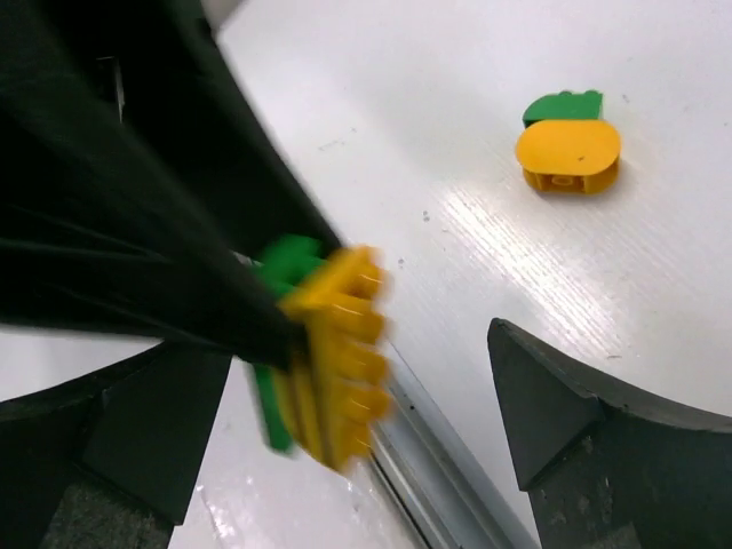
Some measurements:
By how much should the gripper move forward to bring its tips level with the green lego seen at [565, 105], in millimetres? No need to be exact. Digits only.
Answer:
191
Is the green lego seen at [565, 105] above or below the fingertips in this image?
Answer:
above
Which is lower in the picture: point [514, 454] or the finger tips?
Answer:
point [514, 454]
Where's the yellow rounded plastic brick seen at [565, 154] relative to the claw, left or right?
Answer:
right
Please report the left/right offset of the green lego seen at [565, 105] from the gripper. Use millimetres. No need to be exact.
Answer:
right 129
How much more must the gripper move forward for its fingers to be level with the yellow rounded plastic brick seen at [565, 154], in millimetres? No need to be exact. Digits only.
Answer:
159
